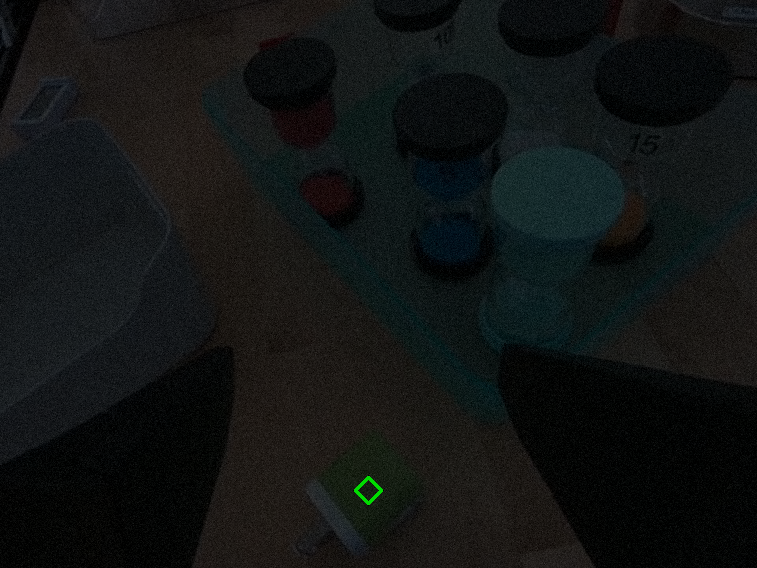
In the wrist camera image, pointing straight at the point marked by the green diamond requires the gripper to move down.
